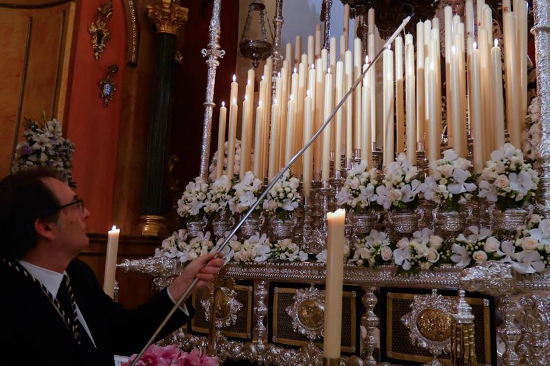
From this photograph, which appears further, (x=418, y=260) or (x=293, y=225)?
(x=293, y=225)

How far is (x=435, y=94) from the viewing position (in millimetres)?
2510

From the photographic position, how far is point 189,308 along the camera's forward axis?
6.50 feet

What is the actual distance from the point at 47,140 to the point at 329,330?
349cm

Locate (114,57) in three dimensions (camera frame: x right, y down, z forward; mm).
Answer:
(-1459, -1156, 4743)

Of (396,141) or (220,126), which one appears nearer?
(396,141)

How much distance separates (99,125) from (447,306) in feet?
11.7

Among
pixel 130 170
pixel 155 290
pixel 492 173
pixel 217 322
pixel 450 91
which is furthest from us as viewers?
pixel 130 170

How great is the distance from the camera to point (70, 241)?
1.54 meters

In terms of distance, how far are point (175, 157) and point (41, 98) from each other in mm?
1314

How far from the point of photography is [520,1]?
98.5 inches

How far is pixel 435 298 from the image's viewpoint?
6.81 feet

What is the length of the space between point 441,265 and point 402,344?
367 mm

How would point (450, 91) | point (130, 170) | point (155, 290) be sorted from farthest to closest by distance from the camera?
1. point (130, 170)
2. point (155, 290)
3. point (450, 91)

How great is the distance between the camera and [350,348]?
7.63 ft

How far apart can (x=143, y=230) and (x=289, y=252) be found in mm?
2266

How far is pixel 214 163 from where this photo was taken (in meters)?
3.63

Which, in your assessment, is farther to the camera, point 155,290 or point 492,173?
point 155,290

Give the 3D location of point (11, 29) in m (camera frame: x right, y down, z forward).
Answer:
(-2.41, -1.42, 4.79)

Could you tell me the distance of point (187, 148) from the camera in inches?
215

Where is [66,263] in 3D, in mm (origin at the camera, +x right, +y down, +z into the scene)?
(-609, 234, 1574)

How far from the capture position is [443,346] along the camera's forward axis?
2035 mm

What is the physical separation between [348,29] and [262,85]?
661 millimetres
